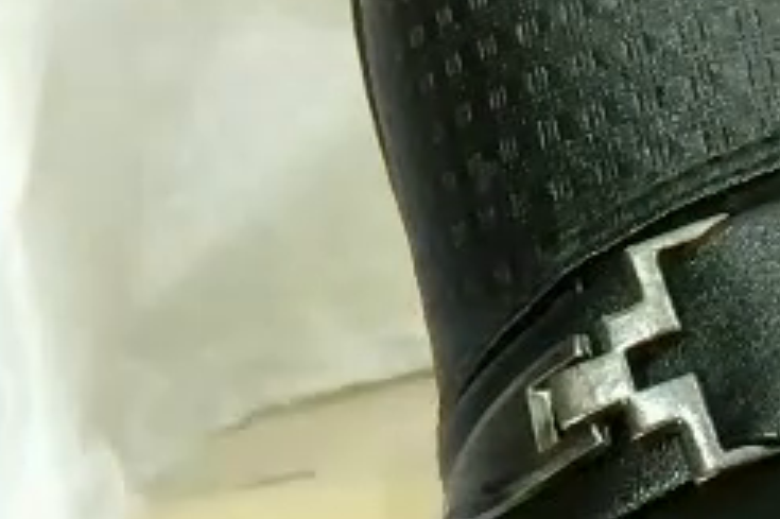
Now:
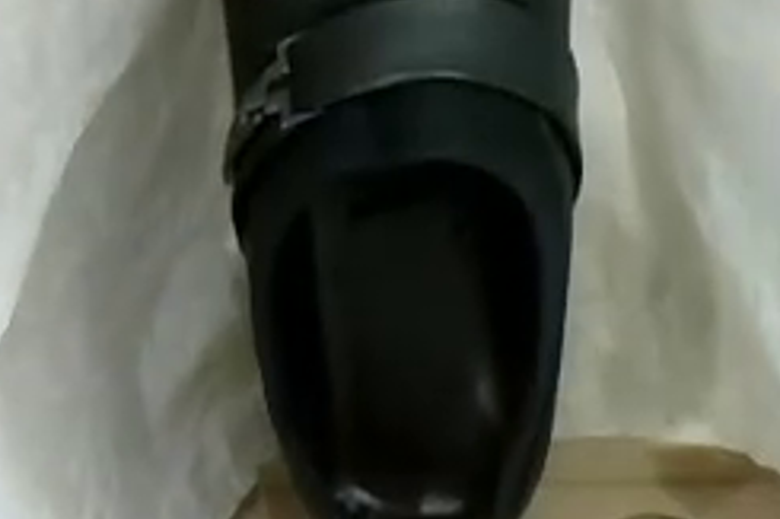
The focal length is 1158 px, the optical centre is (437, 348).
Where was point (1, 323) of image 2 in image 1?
[46, 189]
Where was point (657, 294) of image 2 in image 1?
hidden
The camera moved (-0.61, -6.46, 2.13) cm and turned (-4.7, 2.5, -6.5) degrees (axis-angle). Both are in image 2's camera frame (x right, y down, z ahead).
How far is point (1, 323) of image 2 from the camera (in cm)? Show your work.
Match in image 1: (46, 189)
Lens distortion: too large to triangulate
Depth ≈ 23.3 cm
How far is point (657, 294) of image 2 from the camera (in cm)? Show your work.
Match in image 1: hidden, so can't triangulate
Depth ≈ 34.4 cm
